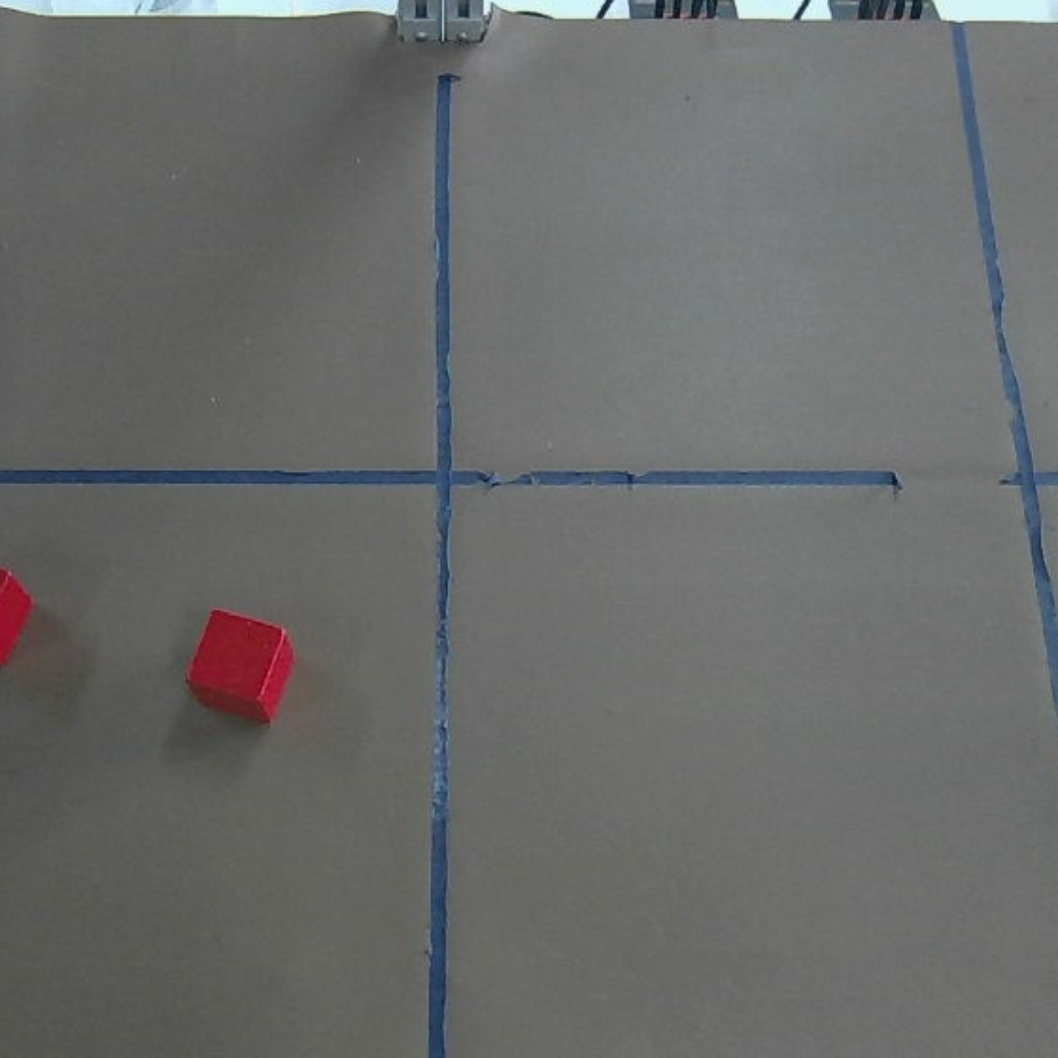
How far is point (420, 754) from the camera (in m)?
0.828
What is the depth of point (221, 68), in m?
1.022
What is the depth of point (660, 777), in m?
0.823
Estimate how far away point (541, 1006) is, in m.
0.778
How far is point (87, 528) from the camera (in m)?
0.885
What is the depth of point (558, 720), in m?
0.839
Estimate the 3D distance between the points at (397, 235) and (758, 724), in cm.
44.3
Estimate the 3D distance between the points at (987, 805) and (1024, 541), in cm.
18.9
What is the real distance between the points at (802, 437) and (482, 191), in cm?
30.1
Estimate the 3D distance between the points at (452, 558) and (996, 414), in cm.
39.6
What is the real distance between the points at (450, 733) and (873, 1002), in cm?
29.9
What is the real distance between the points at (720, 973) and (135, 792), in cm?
37.3
